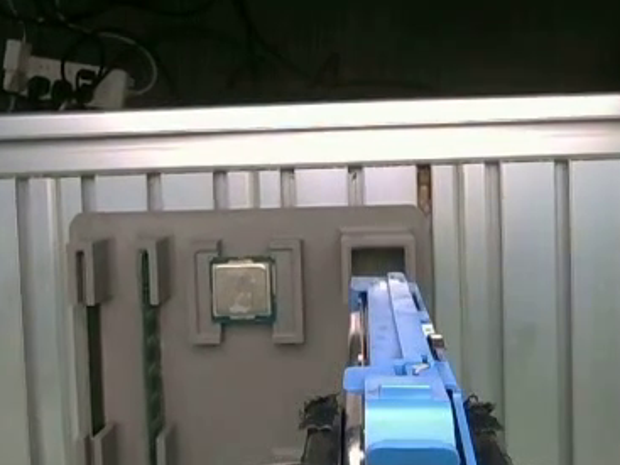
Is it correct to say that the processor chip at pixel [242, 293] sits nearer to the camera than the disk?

no

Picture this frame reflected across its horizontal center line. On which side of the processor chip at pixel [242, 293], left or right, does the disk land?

right

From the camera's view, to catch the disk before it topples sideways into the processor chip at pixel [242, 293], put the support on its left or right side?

left

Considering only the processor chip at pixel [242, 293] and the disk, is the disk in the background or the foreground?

the foreground

